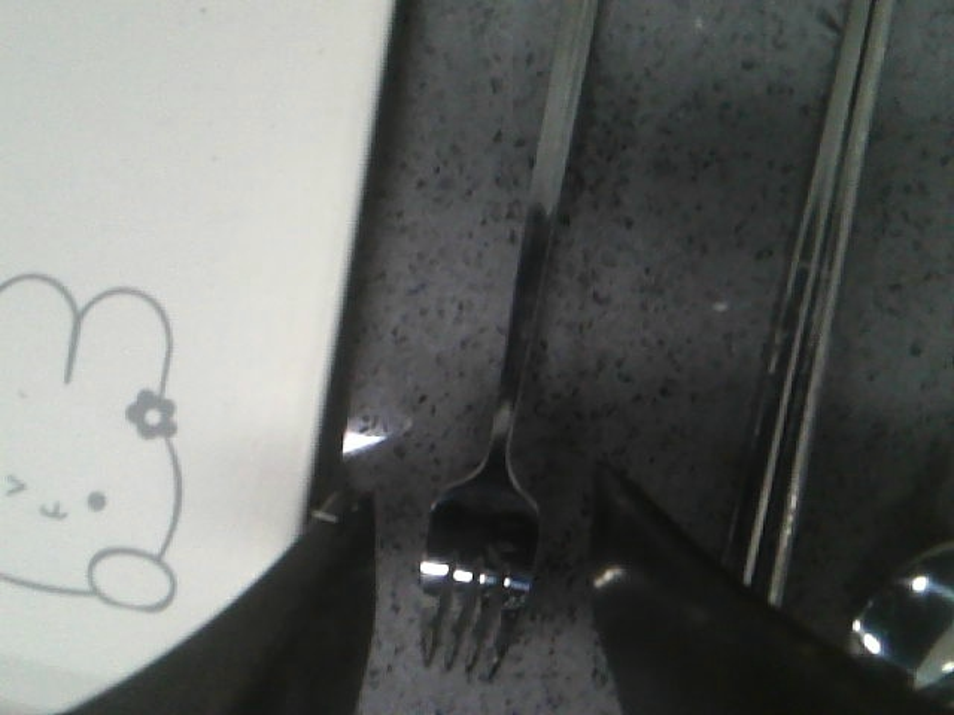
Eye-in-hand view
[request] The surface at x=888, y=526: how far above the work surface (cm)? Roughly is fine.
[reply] 0
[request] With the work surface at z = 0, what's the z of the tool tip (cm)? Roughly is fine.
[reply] 5
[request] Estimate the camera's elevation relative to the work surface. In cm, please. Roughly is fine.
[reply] 17
